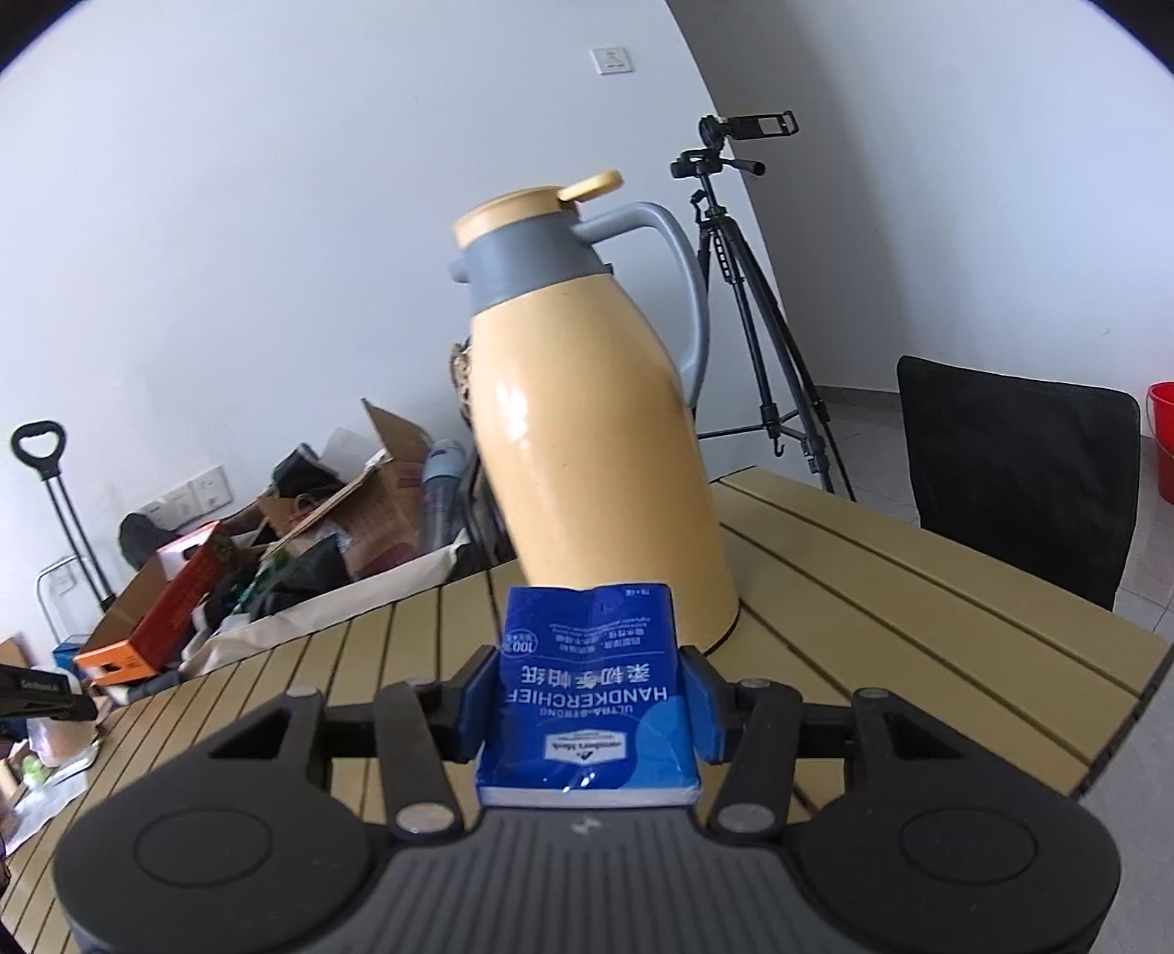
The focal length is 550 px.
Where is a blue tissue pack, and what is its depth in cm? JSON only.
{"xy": [588, 726], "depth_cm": 10.9}
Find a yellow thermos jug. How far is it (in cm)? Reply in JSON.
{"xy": [580, 402], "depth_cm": 29.6}
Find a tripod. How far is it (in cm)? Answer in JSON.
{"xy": [723, 240], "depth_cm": 89.6}
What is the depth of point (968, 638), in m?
0.271
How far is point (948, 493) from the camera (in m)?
0.535
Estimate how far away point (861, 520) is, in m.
0.453
